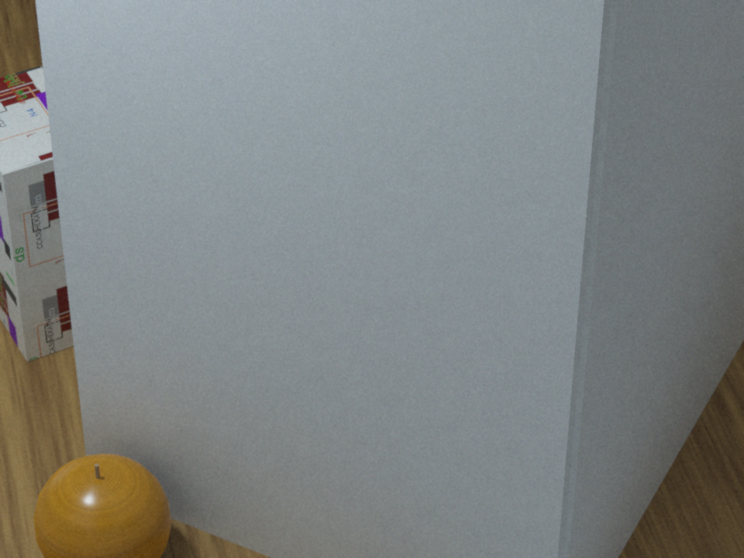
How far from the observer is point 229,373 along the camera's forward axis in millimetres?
1300

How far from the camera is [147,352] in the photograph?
4.341 feet

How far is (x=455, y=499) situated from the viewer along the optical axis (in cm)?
127.5

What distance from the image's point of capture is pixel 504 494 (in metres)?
1.25

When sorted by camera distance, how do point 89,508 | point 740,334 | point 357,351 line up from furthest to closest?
1. point 740,334
2. point 89,508
3. point 357,351

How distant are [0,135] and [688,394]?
0.45 metres

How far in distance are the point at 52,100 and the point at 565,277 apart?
11.64 inches

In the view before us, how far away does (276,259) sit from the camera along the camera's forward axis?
4.019ft

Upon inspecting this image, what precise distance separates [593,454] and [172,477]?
27.3 centimetres

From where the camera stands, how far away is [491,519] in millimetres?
1271

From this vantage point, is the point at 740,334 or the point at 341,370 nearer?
the point at 341,370

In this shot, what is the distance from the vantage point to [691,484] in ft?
4.70

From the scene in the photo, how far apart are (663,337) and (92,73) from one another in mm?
356

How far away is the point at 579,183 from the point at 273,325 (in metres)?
0.23

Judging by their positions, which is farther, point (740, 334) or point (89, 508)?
point (740, 334)

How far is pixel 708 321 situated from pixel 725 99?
0.614 feet

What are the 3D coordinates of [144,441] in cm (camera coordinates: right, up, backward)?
(-13.4, -9.6, -137.5)

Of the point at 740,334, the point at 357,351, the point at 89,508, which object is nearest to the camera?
the point at 357,351

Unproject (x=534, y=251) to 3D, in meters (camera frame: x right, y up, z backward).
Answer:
(0.079, 0.013, -1.135)

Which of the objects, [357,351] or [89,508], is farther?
[89,508]

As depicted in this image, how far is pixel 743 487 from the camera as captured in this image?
1.43 metres

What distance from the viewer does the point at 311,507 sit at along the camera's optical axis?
1338 millimetres

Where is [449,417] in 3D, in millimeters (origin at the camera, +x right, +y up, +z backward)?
(41, -73, -1237)
